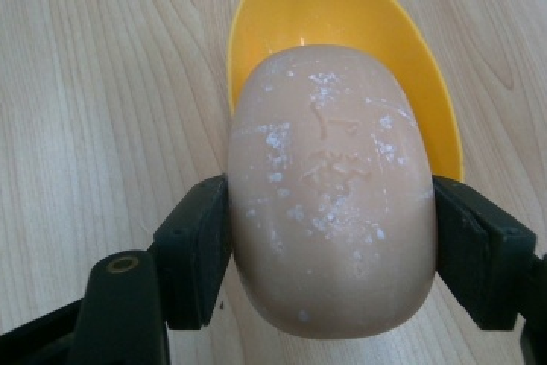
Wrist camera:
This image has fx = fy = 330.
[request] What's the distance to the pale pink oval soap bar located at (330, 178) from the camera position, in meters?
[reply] 0.075 m
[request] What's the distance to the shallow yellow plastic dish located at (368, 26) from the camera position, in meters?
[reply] 0.132 m
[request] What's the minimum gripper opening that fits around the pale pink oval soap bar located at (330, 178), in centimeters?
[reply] 5.0 cm
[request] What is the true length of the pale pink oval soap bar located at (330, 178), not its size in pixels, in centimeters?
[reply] 7.4 cm
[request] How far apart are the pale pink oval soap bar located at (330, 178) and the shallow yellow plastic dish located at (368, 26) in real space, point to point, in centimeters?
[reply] 8.6 cm
